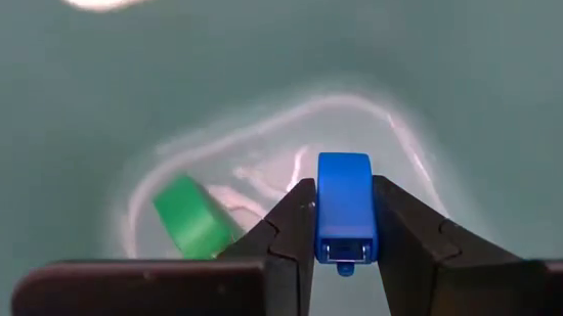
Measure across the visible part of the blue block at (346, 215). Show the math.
Real size ≈ 3.7 cm
Endpoints: (346, 152), (346, 275)
Size in pixels = 275 − 152 = 123 px
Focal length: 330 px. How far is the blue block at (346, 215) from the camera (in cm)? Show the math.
Depth = focal length × real size ÷ size in pixels = 330 × 3.7 ÷ 123 = 9.9 cm
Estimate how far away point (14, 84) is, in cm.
18.1
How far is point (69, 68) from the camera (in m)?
0.184
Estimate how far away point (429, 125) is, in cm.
16.5
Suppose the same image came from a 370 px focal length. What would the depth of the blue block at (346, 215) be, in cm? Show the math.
Depth = focal length × real size ÷ size in pixels = 370 × 3.7 ÷ 123 = 11.1 cm
